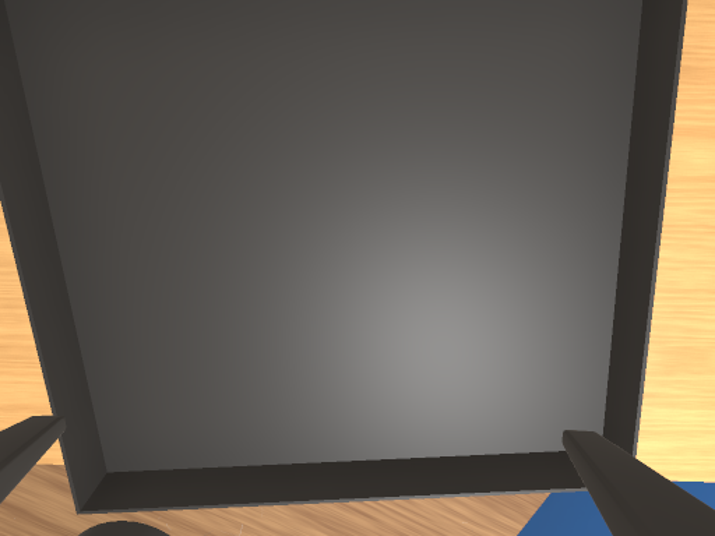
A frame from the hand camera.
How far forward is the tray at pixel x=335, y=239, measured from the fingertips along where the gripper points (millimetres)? 179
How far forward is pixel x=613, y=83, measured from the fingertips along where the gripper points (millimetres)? 181
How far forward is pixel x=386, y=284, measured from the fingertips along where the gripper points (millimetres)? 180
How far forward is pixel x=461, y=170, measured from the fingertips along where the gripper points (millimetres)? 180
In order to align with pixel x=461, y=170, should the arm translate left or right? right
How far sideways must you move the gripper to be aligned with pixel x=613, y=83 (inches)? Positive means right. 5.4
